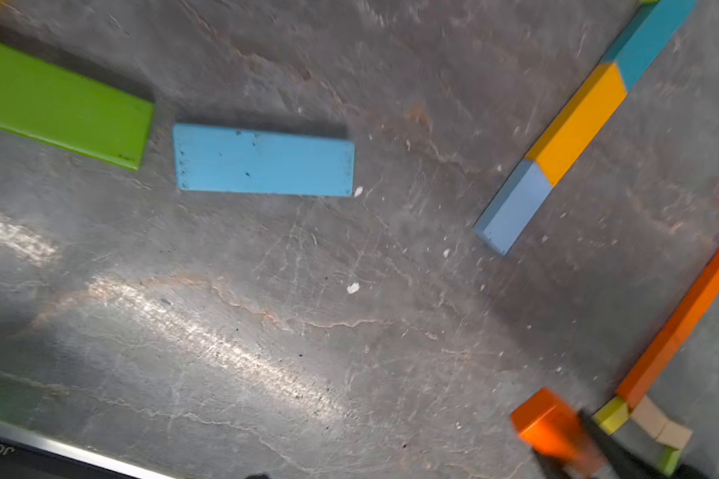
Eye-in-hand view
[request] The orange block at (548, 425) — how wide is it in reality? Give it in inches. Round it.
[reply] ~1 inch
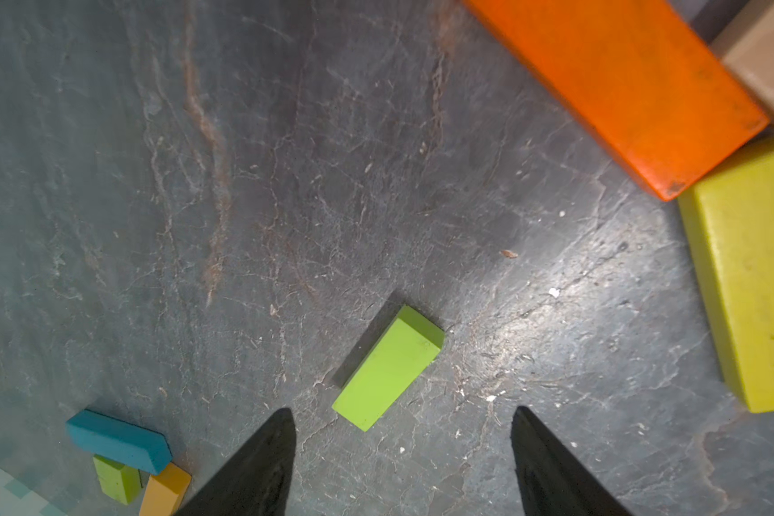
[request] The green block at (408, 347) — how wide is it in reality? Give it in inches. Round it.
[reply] ~1 inch
